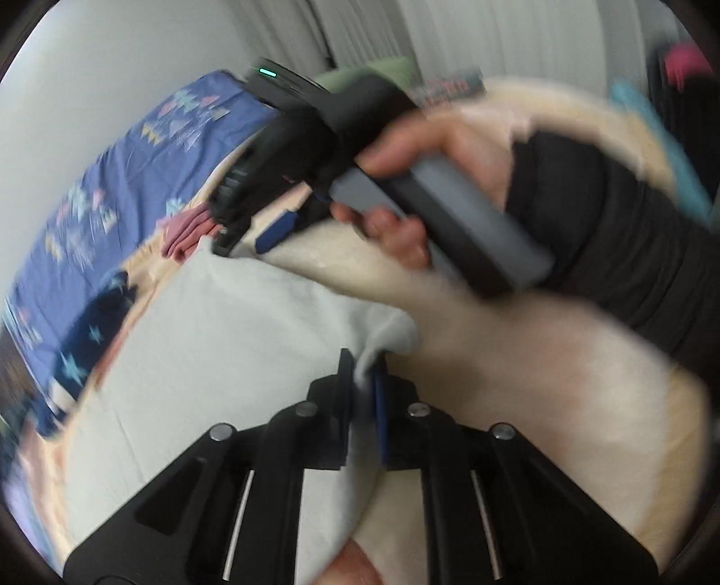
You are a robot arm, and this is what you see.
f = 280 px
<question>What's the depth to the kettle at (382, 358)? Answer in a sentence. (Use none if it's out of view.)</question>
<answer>none</answer>
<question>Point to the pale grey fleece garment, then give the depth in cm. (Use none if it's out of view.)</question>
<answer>(216, 342), 18.0 centimetres</answer>
